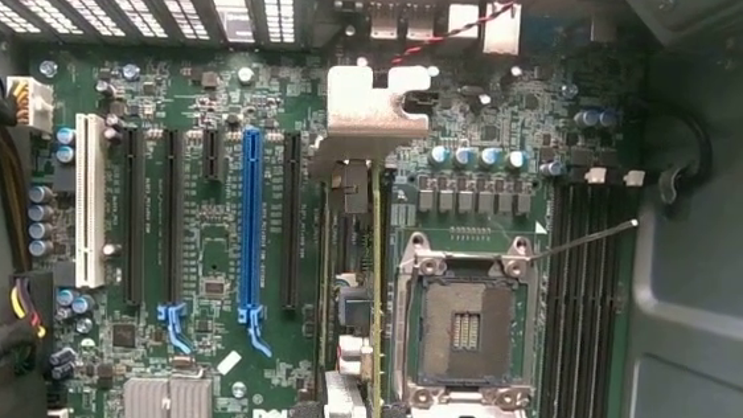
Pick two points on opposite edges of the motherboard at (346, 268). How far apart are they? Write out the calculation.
Actual span: about 30.5 cm
Opposite edges: (55, 276), (628, 262)
Span in pixels = sqrt((628 - 55)^2 + (276 - 262)^2) = 573 px
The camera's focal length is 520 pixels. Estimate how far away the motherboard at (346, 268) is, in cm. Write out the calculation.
Depth = focal length * actual span / span in pixels = 520 * 30.5 / 573 = 27.7 cm
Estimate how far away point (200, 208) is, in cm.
27.0
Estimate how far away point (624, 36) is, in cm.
26.7
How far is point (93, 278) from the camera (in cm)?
25.7
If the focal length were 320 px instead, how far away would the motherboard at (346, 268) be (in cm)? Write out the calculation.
Depth = focal length * actual span / span in pixels = 320 * 30.5 / 573 = 17.0 cm
